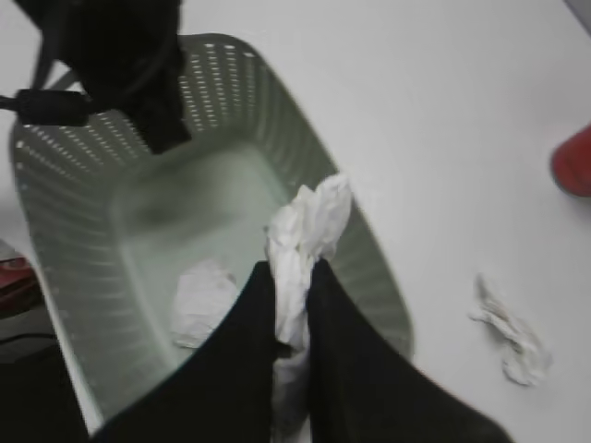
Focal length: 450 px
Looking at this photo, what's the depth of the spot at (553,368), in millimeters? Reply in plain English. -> From the viewpoint of this photo, the spot at (553,368) is 359 mm away.
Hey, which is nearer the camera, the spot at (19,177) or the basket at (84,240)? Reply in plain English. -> Of the basket at (84,240) and the spot at (19,177), the one nearer the lens is the spot at (19,177).
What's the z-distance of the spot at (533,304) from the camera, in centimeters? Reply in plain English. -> The range from the camera to the spot at (533,304) is 37.1 cm.
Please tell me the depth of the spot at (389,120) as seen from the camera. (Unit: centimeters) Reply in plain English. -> The spot at (389,120) has a depth from the camera of 41.3 cm.
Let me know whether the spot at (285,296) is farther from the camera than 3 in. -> yep
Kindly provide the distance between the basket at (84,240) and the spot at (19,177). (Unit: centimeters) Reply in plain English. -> The basket at (84,240) and the spot at (19,177) sit about 6.6 cm from each other.
